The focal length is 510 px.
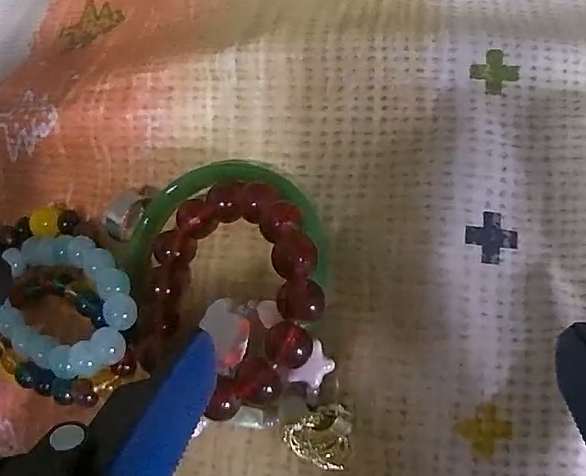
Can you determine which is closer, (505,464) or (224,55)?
(505,464)

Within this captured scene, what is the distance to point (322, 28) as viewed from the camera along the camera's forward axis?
16.8 cm

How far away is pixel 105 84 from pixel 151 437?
0.150 m

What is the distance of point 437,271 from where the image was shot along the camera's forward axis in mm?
143

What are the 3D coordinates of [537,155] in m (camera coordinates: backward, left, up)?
(-0.144, -0.076, 0.026)

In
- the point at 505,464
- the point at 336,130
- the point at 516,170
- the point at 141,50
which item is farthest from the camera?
the point at 141,50

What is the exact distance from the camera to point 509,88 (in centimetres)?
15.0

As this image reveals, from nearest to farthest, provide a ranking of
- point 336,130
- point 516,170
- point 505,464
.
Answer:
point 505,464 → point 516,170 → point 336,130

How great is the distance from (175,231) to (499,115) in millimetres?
114

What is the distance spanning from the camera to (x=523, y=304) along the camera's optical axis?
0.436 feet

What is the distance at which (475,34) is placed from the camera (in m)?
0.151

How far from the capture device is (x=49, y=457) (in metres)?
0.074

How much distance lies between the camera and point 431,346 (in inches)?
5.43

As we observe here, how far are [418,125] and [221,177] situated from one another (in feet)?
0.227

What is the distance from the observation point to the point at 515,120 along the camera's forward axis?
0.148 m

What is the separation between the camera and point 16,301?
18.5 cm

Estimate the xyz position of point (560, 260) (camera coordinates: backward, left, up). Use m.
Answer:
(-0.134, -0.078, -0.008)

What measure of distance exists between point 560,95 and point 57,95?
0.661 ft

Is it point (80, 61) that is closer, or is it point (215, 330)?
point (215, 330)

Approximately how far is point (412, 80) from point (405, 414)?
0.106m

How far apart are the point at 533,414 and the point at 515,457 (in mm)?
13

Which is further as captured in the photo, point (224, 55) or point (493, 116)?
point (224, 55)

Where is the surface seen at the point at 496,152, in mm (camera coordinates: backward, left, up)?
(-147, -63, 27)
